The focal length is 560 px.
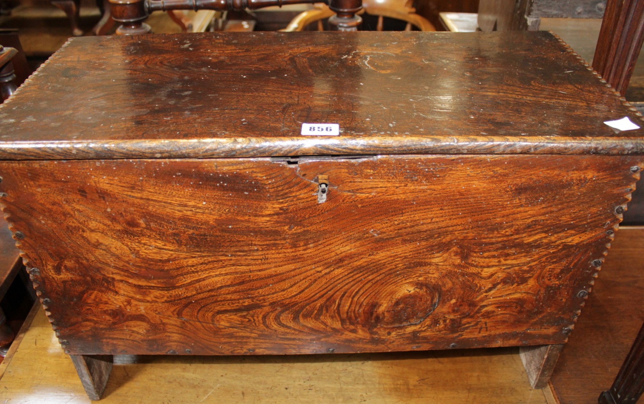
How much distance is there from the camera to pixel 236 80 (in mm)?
1137

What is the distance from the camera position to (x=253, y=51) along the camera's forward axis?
4.18 feet

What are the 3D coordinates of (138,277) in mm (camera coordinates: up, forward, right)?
(-144, 1063, -347)

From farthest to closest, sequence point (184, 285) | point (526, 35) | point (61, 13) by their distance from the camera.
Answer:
point (61, 13), point (526, 35), point (184, 285)

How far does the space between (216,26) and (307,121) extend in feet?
6.31

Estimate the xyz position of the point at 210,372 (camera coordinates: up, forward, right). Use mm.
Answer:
(-408, 1341, -267)

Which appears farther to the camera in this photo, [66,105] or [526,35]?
[526,35]

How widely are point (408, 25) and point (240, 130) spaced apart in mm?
1490

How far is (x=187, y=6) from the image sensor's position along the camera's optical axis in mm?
1568

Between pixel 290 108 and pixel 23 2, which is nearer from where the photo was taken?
pixel 290 108

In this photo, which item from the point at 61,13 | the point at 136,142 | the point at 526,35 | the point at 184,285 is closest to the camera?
the point at 136,142

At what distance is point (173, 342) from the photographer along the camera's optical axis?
1.16m

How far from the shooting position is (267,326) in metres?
1.15

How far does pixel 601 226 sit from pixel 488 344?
1.13 ft

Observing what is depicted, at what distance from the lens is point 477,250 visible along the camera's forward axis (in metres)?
1.05

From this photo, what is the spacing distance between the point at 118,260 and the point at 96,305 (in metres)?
0.12

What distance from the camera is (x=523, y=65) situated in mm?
1207

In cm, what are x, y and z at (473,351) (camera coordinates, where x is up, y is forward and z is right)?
(-37, 140, 38)

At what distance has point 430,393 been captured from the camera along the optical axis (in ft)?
4.23

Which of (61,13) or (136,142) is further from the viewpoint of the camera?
(61,13)

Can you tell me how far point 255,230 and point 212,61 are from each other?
1.39 ft

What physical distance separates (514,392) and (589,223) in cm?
49

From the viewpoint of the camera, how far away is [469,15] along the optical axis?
227 cm
